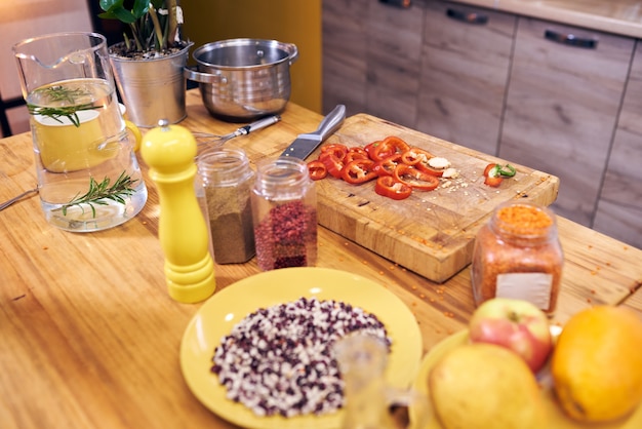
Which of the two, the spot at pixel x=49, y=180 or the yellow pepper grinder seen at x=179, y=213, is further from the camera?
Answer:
the spot at pixel x=49, y=180
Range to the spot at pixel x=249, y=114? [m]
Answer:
about 1.458m
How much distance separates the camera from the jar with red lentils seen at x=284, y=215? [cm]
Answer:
about 104.9cm
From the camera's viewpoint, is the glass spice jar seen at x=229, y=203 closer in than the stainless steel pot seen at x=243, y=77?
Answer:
yes
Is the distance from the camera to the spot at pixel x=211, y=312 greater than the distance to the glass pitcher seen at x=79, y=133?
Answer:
no
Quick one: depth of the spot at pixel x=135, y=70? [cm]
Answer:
about 138.5cm
